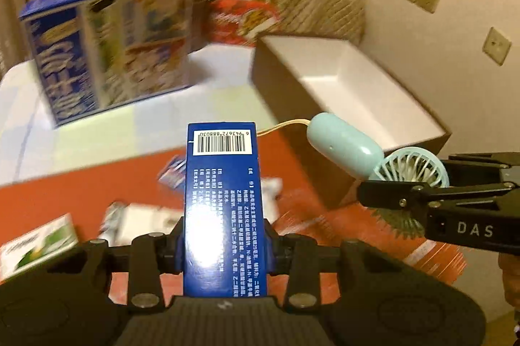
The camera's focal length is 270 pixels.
What's the camera depth reading for the barcode seen at (210, 141), in cm? Digits only. 13.7
Please tell me how long the barcode seen at (210, 141) is. [cm] Digits only. 2.9
